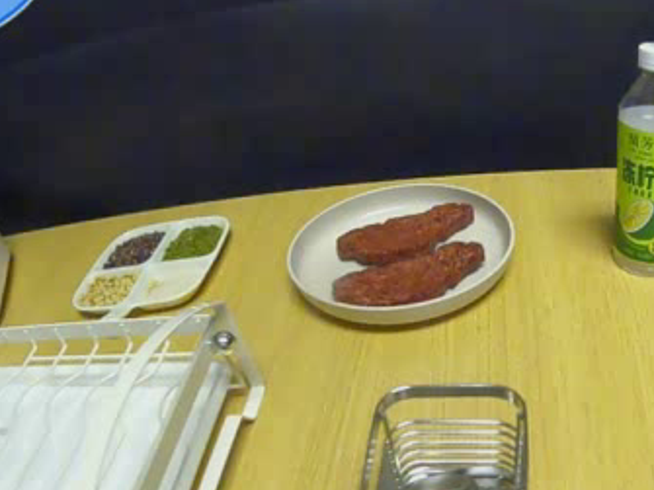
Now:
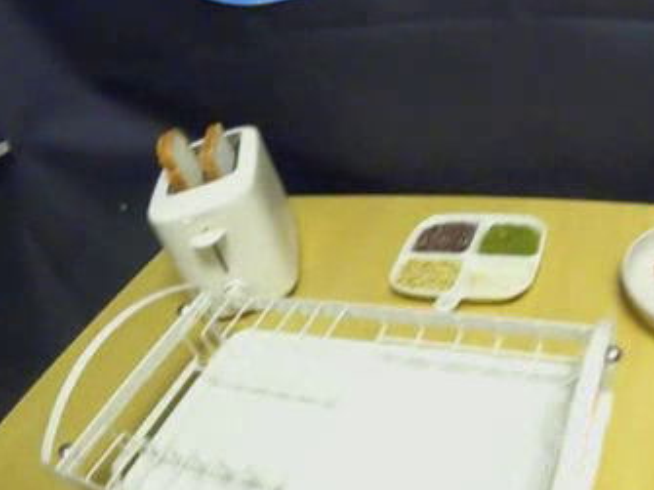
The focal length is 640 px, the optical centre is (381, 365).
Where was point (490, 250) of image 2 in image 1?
[173, 256]
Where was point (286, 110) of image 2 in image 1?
out of view
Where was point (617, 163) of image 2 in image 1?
[319, 147]
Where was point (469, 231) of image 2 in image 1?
[157, 240]
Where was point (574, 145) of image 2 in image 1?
[270, 136]
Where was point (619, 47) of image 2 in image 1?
[297, 27]
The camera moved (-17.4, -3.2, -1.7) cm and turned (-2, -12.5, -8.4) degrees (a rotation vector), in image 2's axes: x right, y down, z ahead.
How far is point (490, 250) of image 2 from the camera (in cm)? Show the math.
Same point in image 1: (173, 256)
Lens distortion: too large to triangulate
Depth ≈ 67.6 cm
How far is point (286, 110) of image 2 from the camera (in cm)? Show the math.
Same point in image 1: out of view, so can't triangulate
Depth ≈ 82.9 cm
